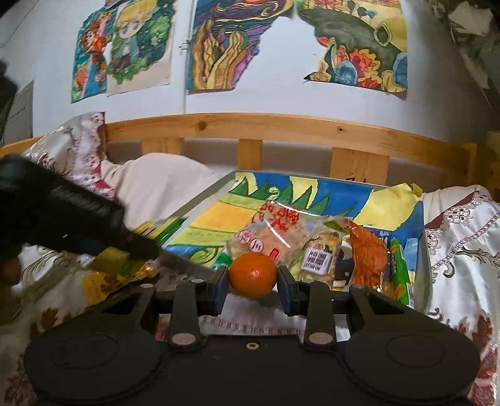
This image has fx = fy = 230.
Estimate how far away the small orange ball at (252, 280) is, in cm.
14.5
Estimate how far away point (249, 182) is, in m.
0.465
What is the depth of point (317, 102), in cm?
45.6
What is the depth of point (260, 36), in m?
0.423
